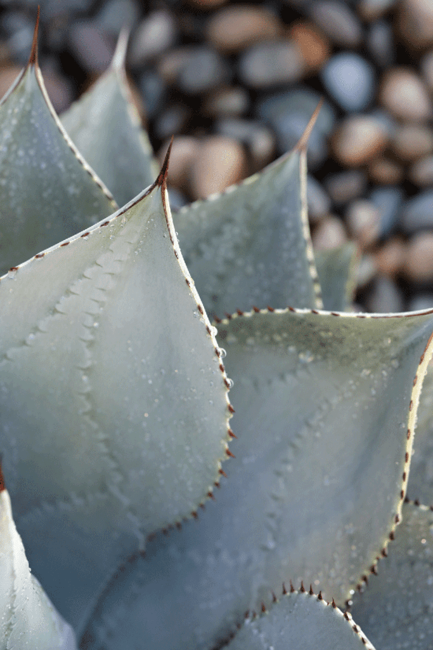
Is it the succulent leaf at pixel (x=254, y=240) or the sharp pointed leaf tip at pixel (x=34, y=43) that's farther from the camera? The succulent leaf is further.
